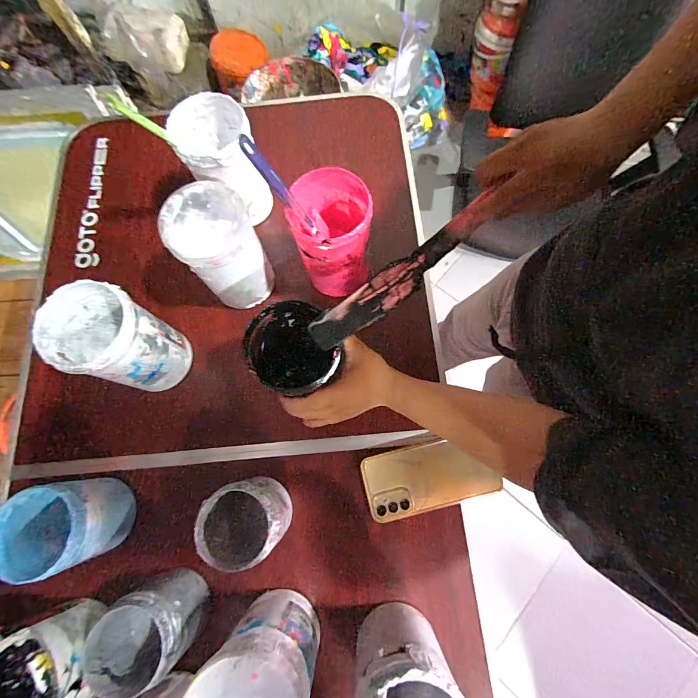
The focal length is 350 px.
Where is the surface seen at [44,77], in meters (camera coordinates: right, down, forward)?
(-0.943, -0.842, 1.085)

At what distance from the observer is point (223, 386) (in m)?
0.479

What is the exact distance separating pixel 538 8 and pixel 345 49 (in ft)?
1.946

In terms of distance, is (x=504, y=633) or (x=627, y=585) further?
(x=504, y=633)

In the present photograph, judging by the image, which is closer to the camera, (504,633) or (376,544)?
(376,544)

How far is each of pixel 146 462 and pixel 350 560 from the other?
289 millimetres

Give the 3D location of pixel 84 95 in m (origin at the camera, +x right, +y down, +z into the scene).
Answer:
(-0.528, -0.505, 0.699)

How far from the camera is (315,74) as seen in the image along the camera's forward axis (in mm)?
1082

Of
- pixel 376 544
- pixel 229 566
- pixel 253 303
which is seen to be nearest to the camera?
pixel 229 566

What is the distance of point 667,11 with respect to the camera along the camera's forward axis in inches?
38.78

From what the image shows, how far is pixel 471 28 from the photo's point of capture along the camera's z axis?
4.305 feet

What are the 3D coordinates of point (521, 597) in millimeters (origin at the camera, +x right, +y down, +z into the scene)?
(578, 834, 1174)

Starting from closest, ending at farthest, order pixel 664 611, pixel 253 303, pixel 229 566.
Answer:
pixel 664 611
pixel 229 566
pixel 253 303

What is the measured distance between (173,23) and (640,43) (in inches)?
60.47

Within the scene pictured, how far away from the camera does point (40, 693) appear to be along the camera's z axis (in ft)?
0.971

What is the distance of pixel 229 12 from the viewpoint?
1.322 metres

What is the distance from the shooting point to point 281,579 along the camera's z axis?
41.8 cm

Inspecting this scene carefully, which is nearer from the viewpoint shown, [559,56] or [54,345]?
[54,345]

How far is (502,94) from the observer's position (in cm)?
120.3

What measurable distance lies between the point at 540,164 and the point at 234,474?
1.265 m

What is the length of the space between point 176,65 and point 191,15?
0.237 meters

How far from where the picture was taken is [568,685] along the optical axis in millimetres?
1028

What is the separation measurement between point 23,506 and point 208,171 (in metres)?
0.424
